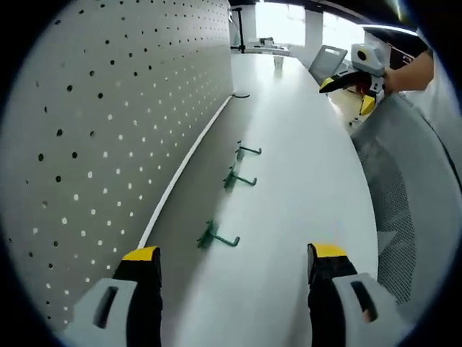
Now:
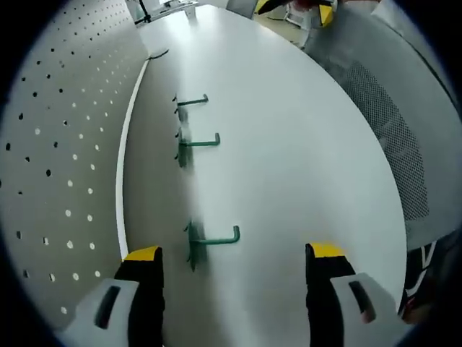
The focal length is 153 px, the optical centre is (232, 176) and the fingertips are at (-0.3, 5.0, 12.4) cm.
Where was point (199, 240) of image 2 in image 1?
[212, 233]
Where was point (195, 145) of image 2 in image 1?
[239, 179]
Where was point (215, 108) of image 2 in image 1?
[264, 160]
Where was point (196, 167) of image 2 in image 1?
[233, 192]
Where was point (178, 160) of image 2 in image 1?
[225, 182]
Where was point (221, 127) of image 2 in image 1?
[262, 174]
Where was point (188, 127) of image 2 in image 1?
[240, 166]
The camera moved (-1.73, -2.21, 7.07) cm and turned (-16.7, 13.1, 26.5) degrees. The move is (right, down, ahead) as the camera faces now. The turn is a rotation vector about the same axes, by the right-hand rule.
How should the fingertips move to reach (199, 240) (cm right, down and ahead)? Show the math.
Same point in image 1: (212, 233)
Lens distortion: small
Without the rotation = (212, 233) rotated by (16.7, -13.1, -26.5) degrees = (196, 199)
Shift in y = 199 − 240 = -41 px
Pixels from centre = 199 − 176 = 23 px
Depth = (focal length × move down − pixels from centre × move ahead) ÷ shift = (153 × (-2.21) − 23 × 7.07) ÷ (-41) = (-338.13 − 162.61) ÷ (-41) = -500.74 ÷ (-41) = 12.2 cm
Right of the camera ≈ -2.9 cm
Down from the camera ≈ 5.5 cm
From the fingertips = (right, down, depth) − fingertips = (-2.9, 5.5, 12.2) − (-0.3, 5.0, 12.4) = (-2.6, 0.5, -0.2) cm
Is that point where the fingertips would close? maybe
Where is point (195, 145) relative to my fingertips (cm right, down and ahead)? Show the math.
Same point in image 1: (239, 179)
Lens distortion: small
Without the rotation = (239, 179) rotated by (16.7, -13.1, -26.5) degrees = (194, 139)
Shift in y = 139 − 145 = -6 px, too small to triangulate
Depth by eye ≈ 15.7 cm
Right of the camera ≈ -3.9 cm
Down from the camera ≈ -3.3 cm
From the fingertips = (right, down, depth) − fingertips = (-3.9, -3.3, 15.7) − (-0.3, 5.0, 12.4) = (-3.6, -8.3, 3.3) cm
Is that point where the fingertips would close? no
